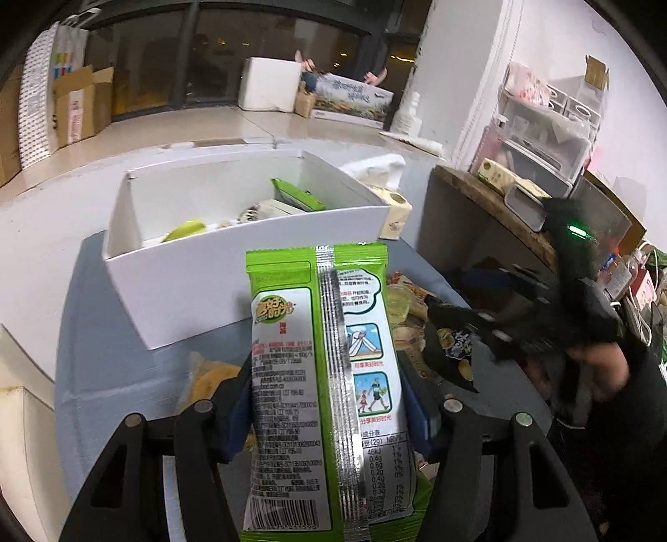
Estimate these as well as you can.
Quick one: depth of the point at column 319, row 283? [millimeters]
Estimated at 118 millimeters.
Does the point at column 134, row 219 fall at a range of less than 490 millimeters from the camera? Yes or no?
Yes.
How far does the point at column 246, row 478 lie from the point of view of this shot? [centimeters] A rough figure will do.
The camera is 16 centimeters from the point at column 246, row 478.
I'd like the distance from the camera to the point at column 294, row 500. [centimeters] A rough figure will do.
Roughly 6 centimeters.
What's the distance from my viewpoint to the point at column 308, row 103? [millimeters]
Close to 592 millimeters.
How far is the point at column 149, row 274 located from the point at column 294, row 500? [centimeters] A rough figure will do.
~18 centimeters
